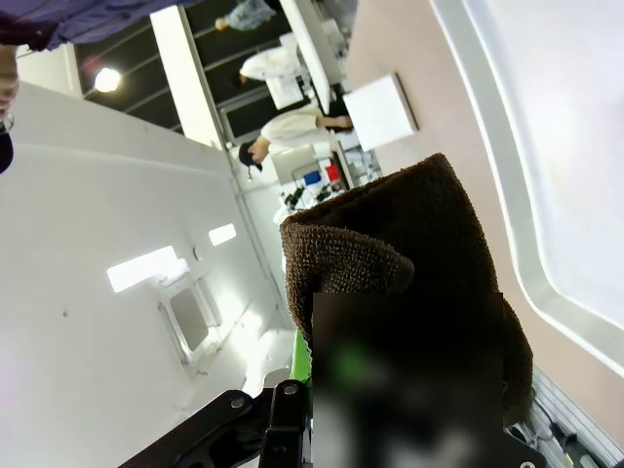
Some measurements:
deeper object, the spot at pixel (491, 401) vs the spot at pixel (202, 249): spot at pixel (202, 249)
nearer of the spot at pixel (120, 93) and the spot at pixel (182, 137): spot at pixel (182, 137)
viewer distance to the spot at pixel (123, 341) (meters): 2.2
